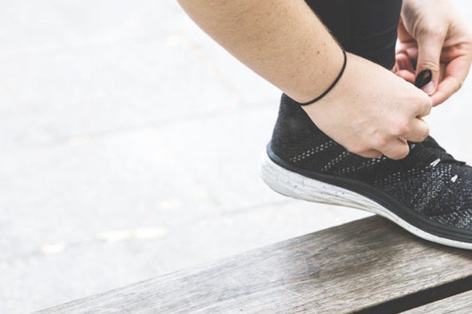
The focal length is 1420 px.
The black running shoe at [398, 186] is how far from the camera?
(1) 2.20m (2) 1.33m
2
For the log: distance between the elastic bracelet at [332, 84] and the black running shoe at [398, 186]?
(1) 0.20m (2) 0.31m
1
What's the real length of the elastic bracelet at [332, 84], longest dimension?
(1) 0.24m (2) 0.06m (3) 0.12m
2
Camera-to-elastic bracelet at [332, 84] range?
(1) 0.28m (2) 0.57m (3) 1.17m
3
